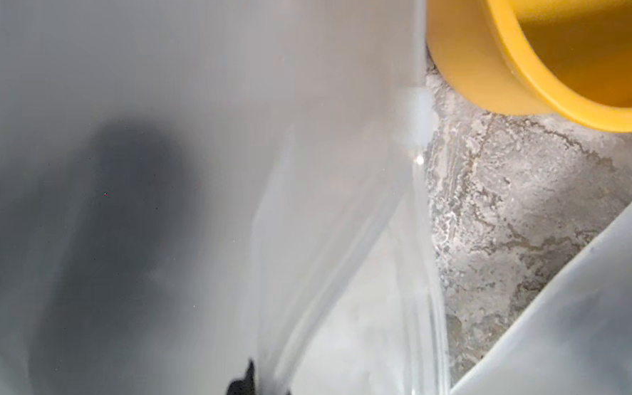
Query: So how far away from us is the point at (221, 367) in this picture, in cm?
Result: 19.0 cm
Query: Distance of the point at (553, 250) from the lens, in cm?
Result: 25.5 cm
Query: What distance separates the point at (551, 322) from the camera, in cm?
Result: 21.6 cm
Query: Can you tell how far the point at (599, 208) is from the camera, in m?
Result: 0.262 m
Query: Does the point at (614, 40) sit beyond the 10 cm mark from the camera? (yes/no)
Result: yes
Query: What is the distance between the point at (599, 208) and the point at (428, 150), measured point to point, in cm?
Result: 9.8 cm
